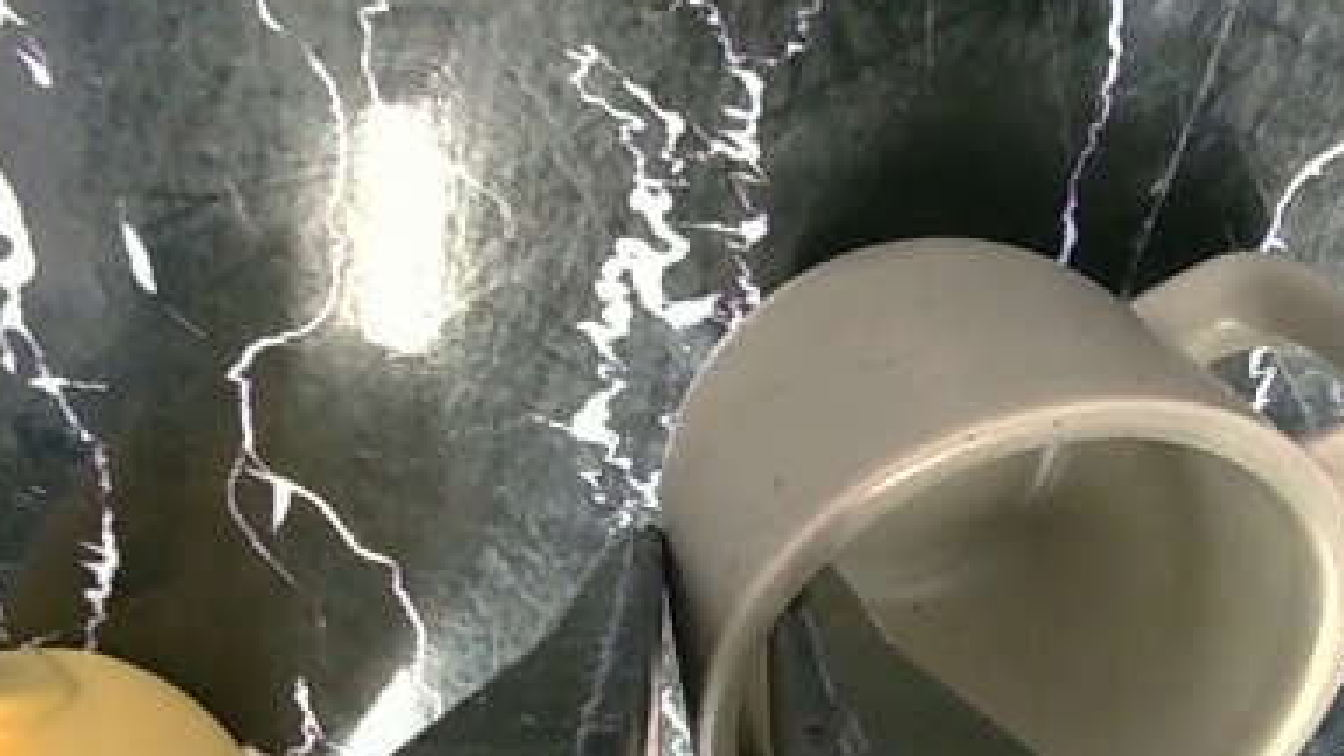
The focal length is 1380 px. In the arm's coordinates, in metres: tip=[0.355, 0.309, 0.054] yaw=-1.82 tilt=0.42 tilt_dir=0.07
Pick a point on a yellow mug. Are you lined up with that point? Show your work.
Yellow mug: at (29, 722)
Where the gripper would land: (715, 568)
Error right in the picture: about -0.107 m
Error up in the picture: about -0.050 m
Picture right, in the arm's axes = (cos(yaw), sin(yaw)) = (cos(-1.82), sin(-1.82)) = (-0.247, -0.969)
Picture up, in the arm's axes = (-sin(yaw), cos(yaw)) = (0.969, -0.247)
Move = error right * picture right + error up * picture up = -0.107 * (-0.247, -0.969) + (-0.050) * (0.969, -0.247) = (-0.022, 0.116) m
New position = tip + move = (0.355, 0.309) + (-0.022, 0.116) = (0.333, 0.425) m
Length of the move = sqrt((-0.022)^2 + 0.116^2) = 0.118 m
Lined up (within 0.02 m)? 0.118 >= 0.02, so no
